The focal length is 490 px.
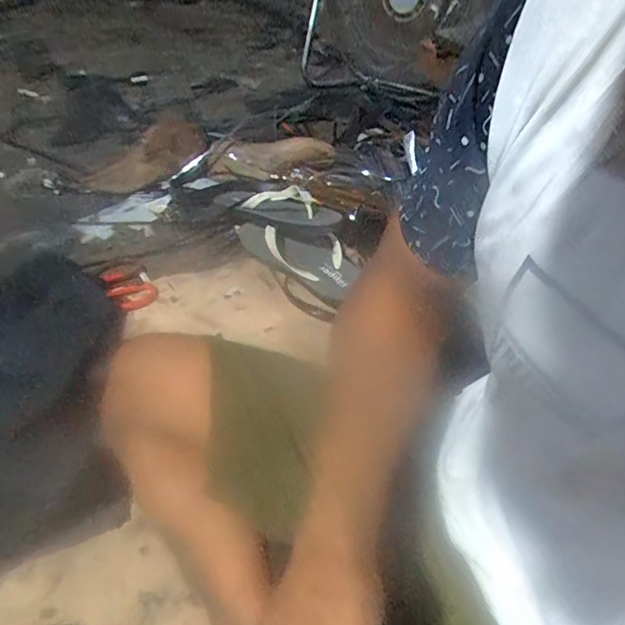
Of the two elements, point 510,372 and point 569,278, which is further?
point 510,372

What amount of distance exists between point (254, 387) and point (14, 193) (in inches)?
25.74

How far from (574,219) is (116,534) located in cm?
49.7

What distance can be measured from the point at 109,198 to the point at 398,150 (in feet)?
1.683

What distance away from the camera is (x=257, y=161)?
2.886 ft

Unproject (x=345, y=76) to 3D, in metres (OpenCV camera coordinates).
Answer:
(0.082, -0.585, 1.207)

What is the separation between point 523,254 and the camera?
0.764 feet

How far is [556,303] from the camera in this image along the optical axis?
0.716ft

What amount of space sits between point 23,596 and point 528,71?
57.3cm

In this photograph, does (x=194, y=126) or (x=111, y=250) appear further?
(x=194, y=126)

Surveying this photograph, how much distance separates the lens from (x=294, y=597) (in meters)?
0.227

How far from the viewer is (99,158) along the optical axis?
881 millimetres

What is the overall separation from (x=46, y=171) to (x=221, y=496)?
2.418ft

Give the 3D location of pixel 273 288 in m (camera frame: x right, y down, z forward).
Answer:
(-0.061, -0.038, 0.752)

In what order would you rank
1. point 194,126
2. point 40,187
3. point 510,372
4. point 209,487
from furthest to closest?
point 194,126
point 40,187
point 209,487
point 510,372

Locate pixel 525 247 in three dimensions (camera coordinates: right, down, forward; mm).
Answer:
(101, -31, 232)

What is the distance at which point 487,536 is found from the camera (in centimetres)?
34.2

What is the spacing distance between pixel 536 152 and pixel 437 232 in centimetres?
9.5

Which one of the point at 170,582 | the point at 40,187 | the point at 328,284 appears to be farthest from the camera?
the point at 40,187

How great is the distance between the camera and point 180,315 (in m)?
0.696

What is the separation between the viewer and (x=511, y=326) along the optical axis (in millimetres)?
245

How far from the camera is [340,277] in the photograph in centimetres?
74.2

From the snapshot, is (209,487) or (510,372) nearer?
(510,372)
